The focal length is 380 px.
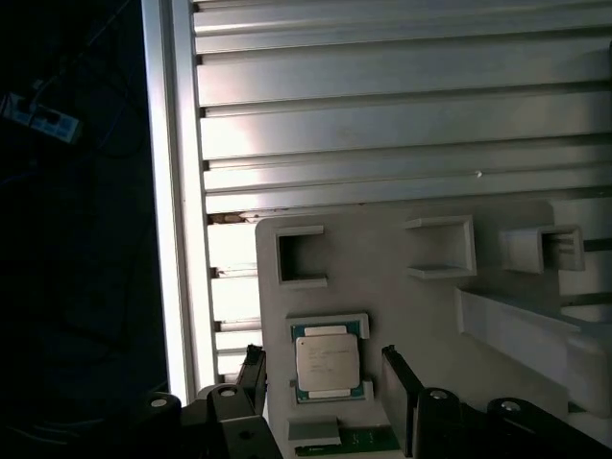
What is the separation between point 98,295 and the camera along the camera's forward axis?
1116 mm

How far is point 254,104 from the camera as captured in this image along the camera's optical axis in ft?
0.938

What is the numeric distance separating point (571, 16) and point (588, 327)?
9.95 inches

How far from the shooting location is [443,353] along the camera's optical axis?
27.5cm

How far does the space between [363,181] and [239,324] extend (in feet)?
0.464

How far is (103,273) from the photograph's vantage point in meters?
1.117

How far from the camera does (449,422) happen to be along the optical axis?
0.091 meters

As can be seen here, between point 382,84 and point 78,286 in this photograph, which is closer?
point 382,84

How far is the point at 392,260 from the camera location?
0.276 m

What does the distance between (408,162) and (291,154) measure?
8.7cm

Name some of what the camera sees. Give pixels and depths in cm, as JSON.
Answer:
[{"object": "ribbed aluminium table", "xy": [383, 124], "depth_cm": 28.4}, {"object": "cpu", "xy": [327, 360], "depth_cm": 25.9}, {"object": "long slanted rail", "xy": [507, 330], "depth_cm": 20.5}, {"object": "grey fixture plate", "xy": [431, 326], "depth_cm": 27.5}]

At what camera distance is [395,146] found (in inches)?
11.14

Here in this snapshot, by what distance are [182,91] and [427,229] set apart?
0.208 meters

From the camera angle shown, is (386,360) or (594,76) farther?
(594,76)

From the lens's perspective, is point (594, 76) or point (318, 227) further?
point (594, 76)

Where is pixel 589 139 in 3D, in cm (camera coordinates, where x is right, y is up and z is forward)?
(21.2, 6.7, 28.4)

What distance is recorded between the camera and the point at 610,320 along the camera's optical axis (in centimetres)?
28.0

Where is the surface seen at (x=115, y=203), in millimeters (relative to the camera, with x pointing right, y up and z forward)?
(-565, 78, 1122)
